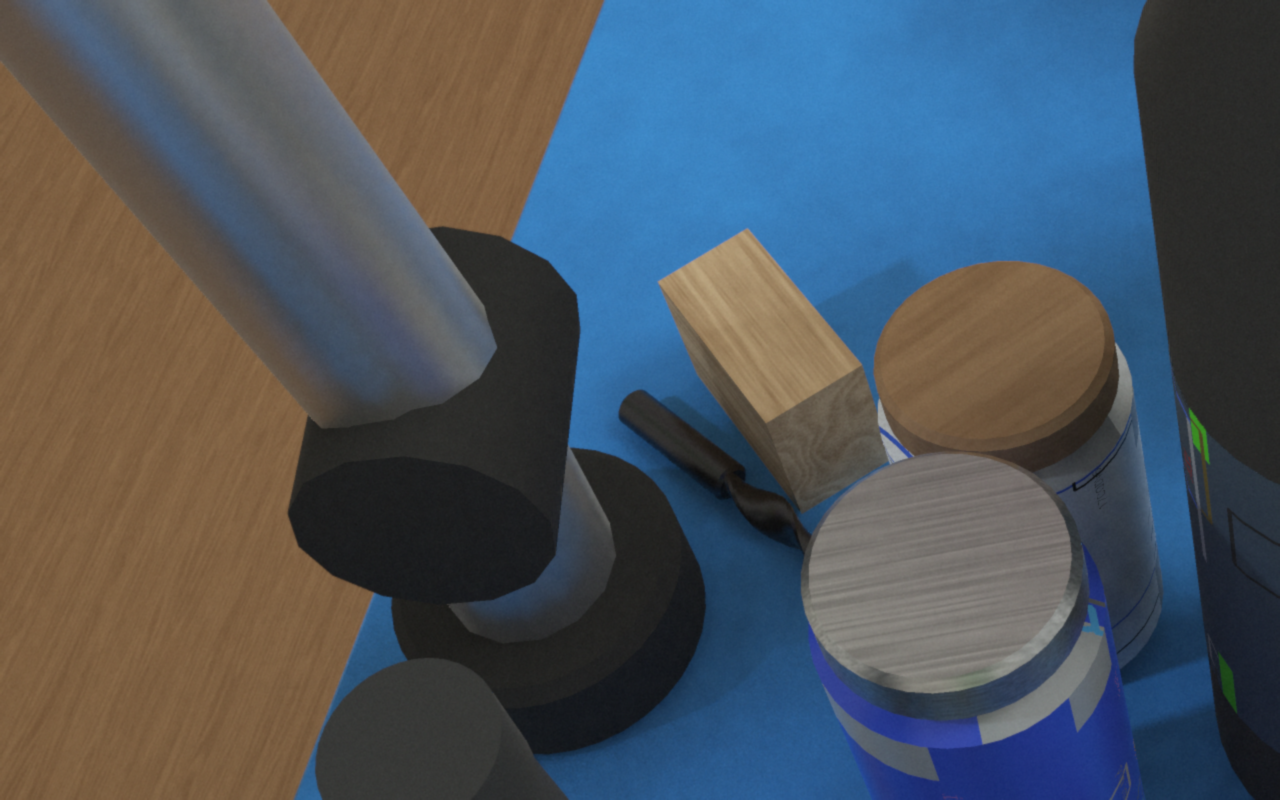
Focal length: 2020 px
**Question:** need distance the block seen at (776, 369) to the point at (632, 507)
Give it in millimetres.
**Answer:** 56

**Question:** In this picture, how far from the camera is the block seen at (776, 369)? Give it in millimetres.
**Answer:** 570

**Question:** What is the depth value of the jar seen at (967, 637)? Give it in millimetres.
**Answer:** 384

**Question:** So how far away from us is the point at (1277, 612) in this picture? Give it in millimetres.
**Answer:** 415

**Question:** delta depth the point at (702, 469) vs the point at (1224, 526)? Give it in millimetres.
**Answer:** 190

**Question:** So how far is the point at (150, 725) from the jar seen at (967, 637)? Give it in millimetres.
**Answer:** 1433

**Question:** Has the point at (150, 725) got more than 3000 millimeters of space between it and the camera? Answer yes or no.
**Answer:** no

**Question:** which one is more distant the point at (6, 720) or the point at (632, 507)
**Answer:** point at (6, 720)

